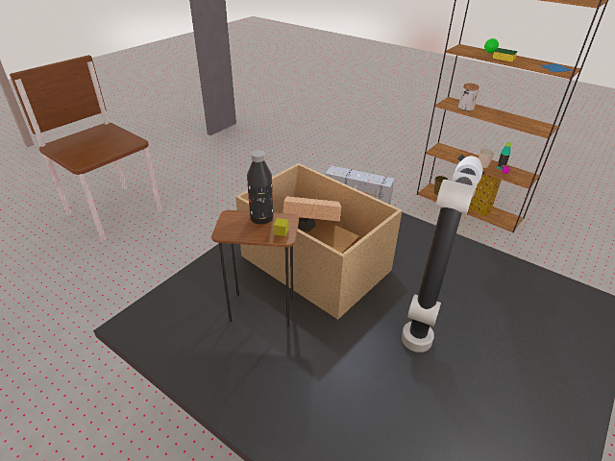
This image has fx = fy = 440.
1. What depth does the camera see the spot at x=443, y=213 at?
92.8 centimeters
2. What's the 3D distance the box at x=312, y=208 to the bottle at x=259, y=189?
26.8 centimeters
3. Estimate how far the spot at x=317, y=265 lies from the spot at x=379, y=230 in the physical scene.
18.1 centimeters
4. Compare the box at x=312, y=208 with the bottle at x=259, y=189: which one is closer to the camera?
The bottle
